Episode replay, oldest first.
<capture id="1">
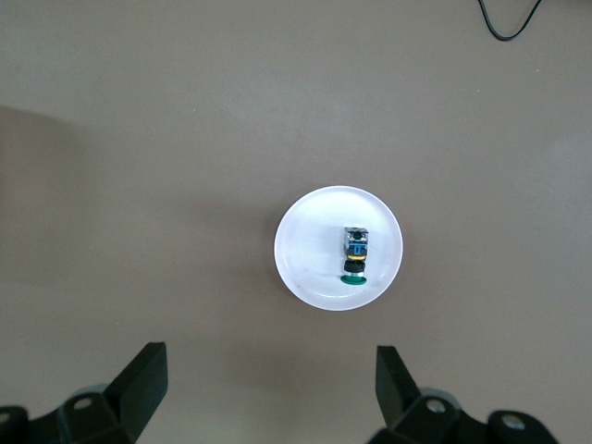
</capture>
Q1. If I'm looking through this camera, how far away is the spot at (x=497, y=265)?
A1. 54.0 centimeters

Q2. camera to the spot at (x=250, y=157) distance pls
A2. 51.5 centimeters

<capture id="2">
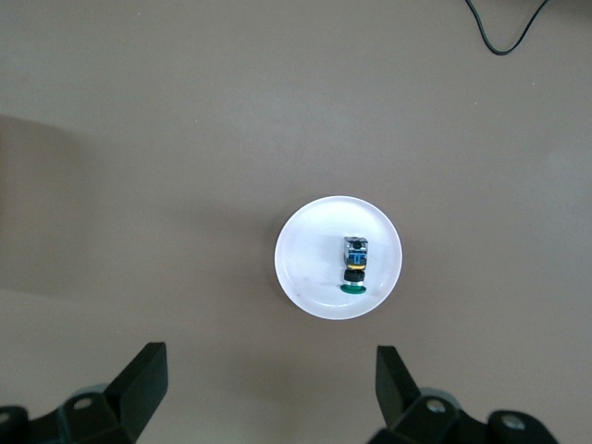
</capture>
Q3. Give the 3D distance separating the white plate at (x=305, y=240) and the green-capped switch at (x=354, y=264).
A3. 8.0 centimeters

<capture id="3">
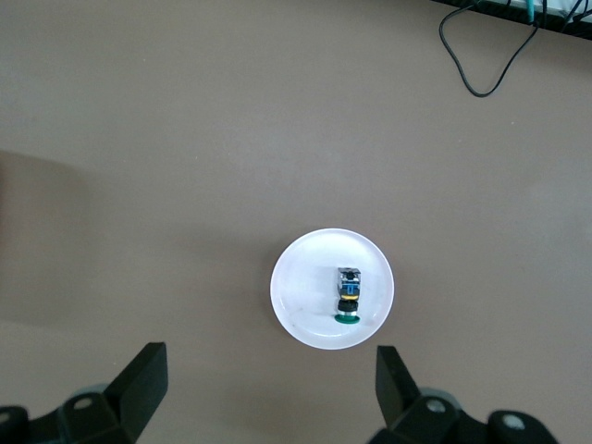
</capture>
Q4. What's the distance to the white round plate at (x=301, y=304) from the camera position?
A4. 55.3 centimeters

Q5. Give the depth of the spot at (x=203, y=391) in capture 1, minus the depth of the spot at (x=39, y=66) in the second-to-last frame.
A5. 7.8 centimeters

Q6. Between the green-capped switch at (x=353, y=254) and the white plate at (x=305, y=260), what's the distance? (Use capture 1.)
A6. 7.6 centimeters

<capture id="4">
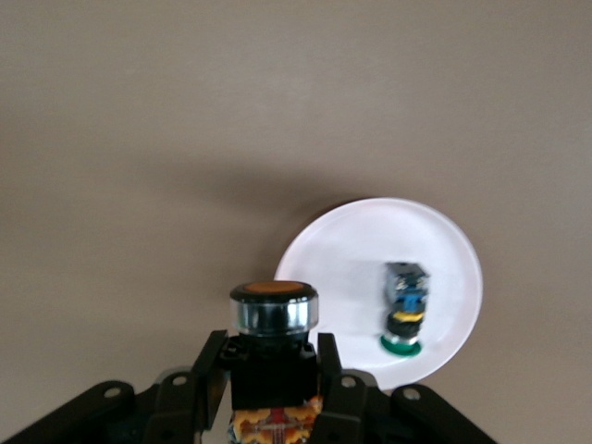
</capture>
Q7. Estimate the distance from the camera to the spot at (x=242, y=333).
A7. 14.4 centimeters

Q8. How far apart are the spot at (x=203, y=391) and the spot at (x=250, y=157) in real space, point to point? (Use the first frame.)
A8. 38.4 centimeters

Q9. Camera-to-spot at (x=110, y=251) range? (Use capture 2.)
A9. 54.2 centimeters

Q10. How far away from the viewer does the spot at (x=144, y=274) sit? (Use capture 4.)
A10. 33.2 centimeters

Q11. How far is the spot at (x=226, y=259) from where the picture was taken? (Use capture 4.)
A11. 32.9 centimeters

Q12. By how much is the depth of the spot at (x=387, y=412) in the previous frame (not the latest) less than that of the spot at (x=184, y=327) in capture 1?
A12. 43.2 centimeters

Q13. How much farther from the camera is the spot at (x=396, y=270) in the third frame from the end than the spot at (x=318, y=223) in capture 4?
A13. 21.8 centimeters

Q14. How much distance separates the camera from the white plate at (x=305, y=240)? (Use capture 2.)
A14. 53.4 centimeters

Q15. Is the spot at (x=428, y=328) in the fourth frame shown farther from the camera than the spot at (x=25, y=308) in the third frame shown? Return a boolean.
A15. False

